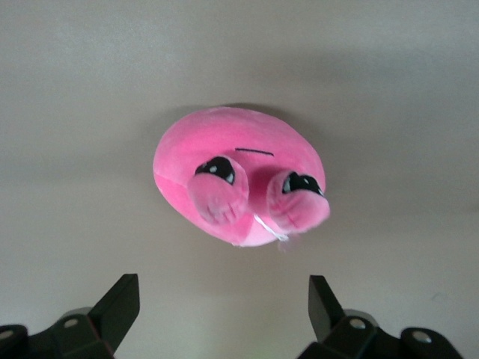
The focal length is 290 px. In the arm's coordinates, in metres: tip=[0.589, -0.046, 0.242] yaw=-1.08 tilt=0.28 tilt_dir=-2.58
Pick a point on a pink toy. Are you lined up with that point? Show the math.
Pink toy: pixel (233, 168)
Where the gripper would land: (229, 162)
Offset right in the picture ~ 0.008 m
Offset up in the picture ~ 0.046 m (as if seen from straight overhead; perspective puts the point's pixel below the landing spot)
Picture right, in the arm's axes = (cos(yaw), sin(yaw)) = (cos(-1.08), sin(-1.08)) = (0.471, -0.882)
Picture up, in the arm's axes = (-sin(yaw), cos(yaw)) = (0.882, 0.471)
Move = offset right * picture right + offset up * picture up = 0.008 * (0.471, -0.882) + 0.046 * (0.882, 0.471) = (0.044, 0.015) m
Target = tip + move = (0.589, -0.046) + (0.044, 0.015) = (0.633, -0.031) m
Length of the move = sqrt(0.044**2 + 0.015**2) = 0.046 m
Lined up (within 0.02 m)? 0.046 >= 0.02, so no
